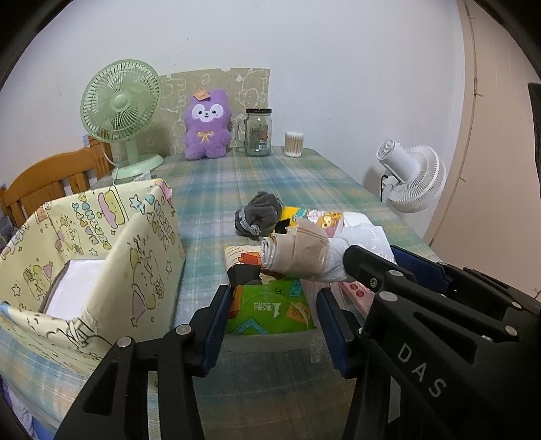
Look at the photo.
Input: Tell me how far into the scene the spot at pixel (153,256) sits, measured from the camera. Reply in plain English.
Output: Looking through the camera, the spot at pixel (153,256) is about 131 mm away.
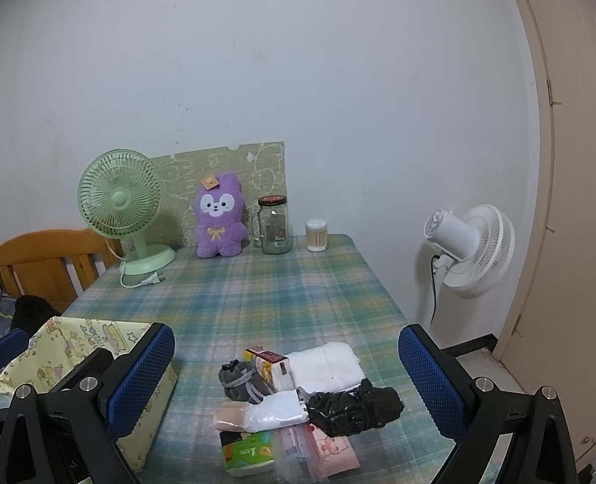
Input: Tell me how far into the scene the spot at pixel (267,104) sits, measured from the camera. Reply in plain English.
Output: Looking through the camera, the spot at pixel (267,104) is about 665 mm away.
